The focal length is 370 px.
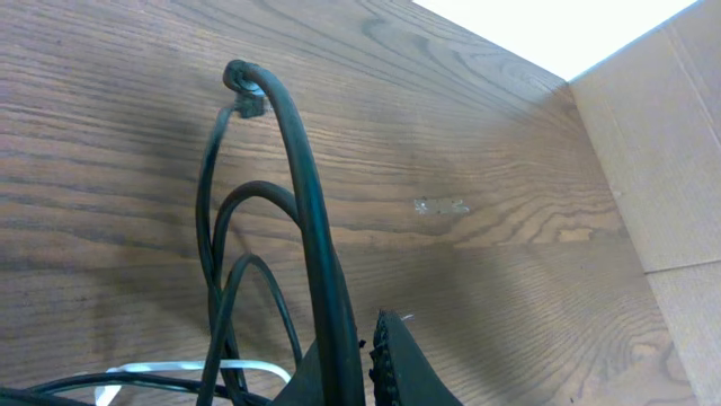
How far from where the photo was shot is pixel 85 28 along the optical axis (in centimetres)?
23.6

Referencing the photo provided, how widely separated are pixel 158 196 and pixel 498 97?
1.634 feet

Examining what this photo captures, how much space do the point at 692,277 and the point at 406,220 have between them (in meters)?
0.589

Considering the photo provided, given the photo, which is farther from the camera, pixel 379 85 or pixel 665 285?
pixel 665 285

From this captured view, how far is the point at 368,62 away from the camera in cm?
39.9

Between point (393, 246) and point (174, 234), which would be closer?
point (174, 234)

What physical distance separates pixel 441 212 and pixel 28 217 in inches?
12.52

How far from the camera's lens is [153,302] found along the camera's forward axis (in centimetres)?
20.5

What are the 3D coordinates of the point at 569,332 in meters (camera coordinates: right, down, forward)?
(0.251, 0.157, 0.443)

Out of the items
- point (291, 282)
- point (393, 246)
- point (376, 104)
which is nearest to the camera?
point (291, 282)

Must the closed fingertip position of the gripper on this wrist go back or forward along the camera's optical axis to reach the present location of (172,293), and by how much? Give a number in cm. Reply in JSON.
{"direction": "forward", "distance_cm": 11.7}

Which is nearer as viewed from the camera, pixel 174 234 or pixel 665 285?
pixel 174 234

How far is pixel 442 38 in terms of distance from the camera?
0.521 m

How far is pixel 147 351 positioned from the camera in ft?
0.641

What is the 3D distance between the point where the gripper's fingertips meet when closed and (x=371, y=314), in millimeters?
199

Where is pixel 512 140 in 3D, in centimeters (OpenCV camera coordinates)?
(21.7, -9.2, 53.4)

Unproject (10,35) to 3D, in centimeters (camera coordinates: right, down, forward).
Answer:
(-20.5, -9.7, 21.1)

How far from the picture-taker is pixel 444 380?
1.003 feet

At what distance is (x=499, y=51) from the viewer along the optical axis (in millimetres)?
629

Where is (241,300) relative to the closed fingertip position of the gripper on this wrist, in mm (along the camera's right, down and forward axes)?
(-77, 28, 138)

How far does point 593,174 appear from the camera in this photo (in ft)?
2.229

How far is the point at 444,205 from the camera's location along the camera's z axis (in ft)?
1.273

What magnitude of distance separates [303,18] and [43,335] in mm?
326

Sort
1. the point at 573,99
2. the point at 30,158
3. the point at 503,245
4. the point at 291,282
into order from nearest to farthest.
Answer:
the point at 30,158, the point at 291,282, the point at 503,245, the point at 573,99

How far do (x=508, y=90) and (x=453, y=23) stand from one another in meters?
0.139

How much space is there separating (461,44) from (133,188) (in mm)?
494

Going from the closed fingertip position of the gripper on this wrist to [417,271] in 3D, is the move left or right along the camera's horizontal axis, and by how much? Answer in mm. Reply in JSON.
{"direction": "right", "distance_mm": 49}
